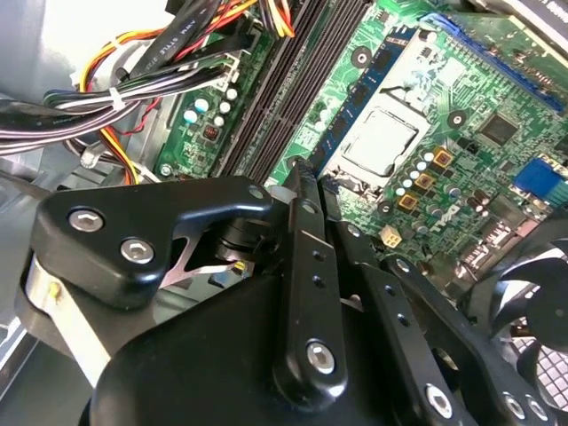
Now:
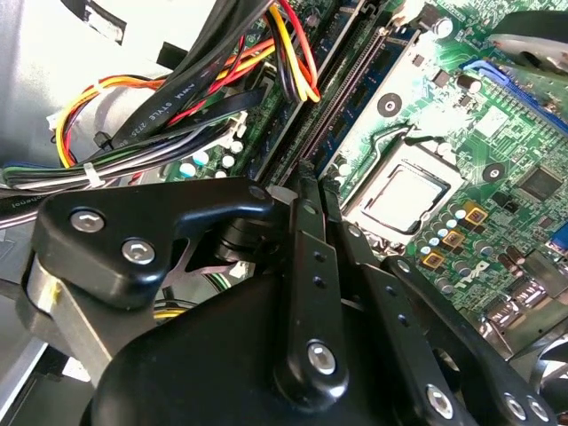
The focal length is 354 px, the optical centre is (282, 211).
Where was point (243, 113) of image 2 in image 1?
[236, 60]
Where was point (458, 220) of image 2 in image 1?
[427, 163]
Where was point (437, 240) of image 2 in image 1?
[410, 181]
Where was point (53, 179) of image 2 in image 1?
[84, 100]
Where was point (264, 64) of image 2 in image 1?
[253, 20]
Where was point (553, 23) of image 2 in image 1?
out of view
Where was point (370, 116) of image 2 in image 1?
[345, 67]
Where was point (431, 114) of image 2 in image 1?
[398, 66]
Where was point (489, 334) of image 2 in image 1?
[463, 275]
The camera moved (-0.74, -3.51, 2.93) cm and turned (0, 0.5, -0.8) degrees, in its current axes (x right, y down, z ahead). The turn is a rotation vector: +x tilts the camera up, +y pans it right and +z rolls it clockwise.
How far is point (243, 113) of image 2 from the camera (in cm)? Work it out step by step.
In image 1: (236, 60)
Lens distortion: small
With the camera's turn undone = (236, 60) rotated by (0, -0.5, 0.8) degrees = (235, 59)
Shift in y = 59 - 113 = -54 px
Pixels from centre = 59 - 211 = -152 px
Depth = (focal length * move down - pixels from centre * move ahead) / shift = (354 * (-3.51) - (-152) * 2.93) / (-54) = (-1242.54 - (-445.36)) / (-54) = -797.18 / (-54) = 14.8 cm
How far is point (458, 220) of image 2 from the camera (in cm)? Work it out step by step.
In image 1: (427, 163)
Lens distortion: small
With the camera's turn undone = (427, 163) rotated by (0, -0.5, 0.8) degrees = (424, 165)
Shift in y = 165 - 220 = -55 px
Pixels from centre = 165 - 211 = -46 px
Depth = (focal length * move down - pixels from centre * move ahead) / shift = (354 * (-3.51) - (-46) * 2.93) / (-55) = (-1242.54 - (-134.78)) / (-55) = -1107.76 / (-55) = 20.1 cm
